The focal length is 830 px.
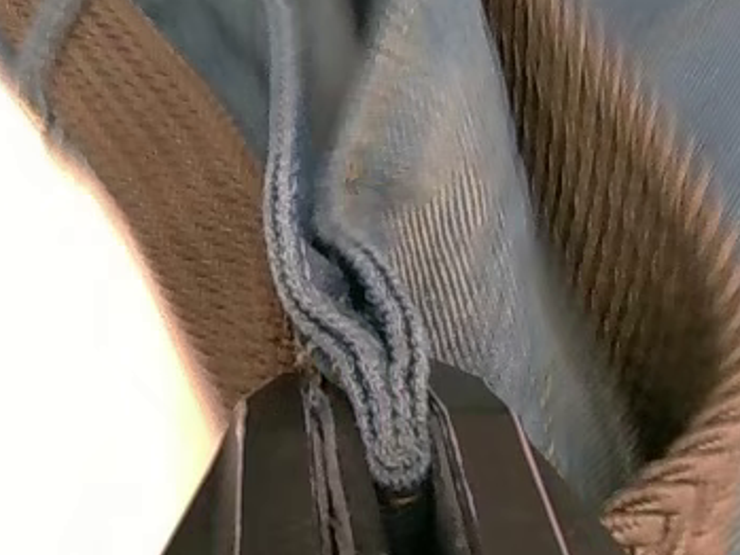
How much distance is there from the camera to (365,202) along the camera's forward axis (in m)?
0.102

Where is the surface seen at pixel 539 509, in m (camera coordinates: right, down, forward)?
(0.013, 0.018, 0.067)

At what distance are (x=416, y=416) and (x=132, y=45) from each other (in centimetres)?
11.3

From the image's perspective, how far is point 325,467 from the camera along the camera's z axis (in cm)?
6.9

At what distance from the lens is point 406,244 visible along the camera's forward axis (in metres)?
0.104

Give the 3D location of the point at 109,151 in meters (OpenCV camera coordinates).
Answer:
(-0.049, -0.024, 0.152)

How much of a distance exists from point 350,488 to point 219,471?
0.011m

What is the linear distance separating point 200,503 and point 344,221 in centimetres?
3.9

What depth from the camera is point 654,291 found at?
0.420ft

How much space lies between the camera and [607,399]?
0.125 m

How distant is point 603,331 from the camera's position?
0.423 feet

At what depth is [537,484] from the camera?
69mm

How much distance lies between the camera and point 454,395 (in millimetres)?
77

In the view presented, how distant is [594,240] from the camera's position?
0.432 feet

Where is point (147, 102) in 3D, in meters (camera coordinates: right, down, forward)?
(-0.041, -0.032, 0.151)

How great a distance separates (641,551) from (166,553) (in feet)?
0.197
